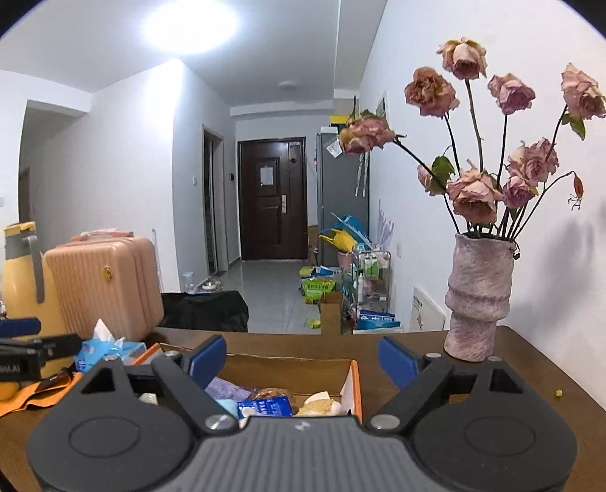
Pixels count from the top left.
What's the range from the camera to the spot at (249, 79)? About 297 centimetres
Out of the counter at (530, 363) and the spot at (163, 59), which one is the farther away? The spot at (163, 59)
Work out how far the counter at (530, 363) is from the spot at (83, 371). About 86 centimetres
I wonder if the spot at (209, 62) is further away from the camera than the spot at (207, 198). No
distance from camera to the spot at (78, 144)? About 233 centimetres
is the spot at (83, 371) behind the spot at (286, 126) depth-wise No
